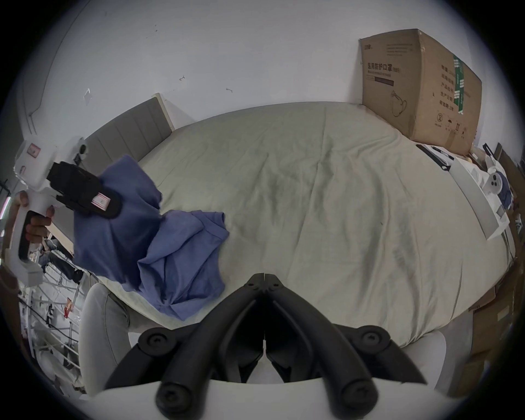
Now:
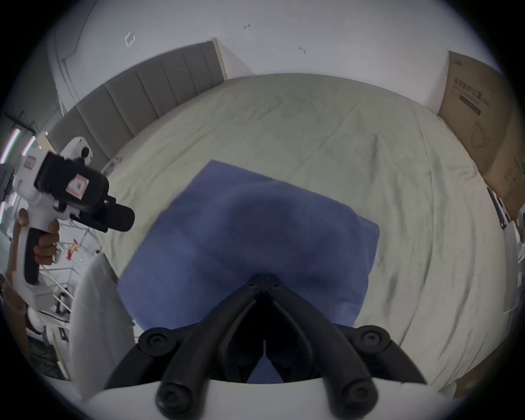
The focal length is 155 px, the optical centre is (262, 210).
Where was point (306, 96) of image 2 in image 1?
[226, 137]
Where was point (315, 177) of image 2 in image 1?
[214, 200]
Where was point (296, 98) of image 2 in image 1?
[218, 142]
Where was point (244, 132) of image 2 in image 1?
[179, 182]
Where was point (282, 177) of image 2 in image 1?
[196, 206]
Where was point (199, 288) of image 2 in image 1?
[156, 274]
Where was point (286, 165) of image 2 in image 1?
[199, 198]
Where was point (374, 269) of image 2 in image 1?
[247, 243]
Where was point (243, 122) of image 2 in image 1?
[179, 174]
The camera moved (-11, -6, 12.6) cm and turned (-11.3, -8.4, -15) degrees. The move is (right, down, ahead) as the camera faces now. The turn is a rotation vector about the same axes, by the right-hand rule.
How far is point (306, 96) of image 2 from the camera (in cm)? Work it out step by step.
Same point in image 1: (226, 137)
Lens distortion: too large to triangulate
Depth ≈ 39.0 cm
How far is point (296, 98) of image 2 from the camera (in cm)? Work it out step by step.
Same point in image 1: (218, 142)
Lens distortion: too large to triangulate
Depth ≈ 38.3 cm
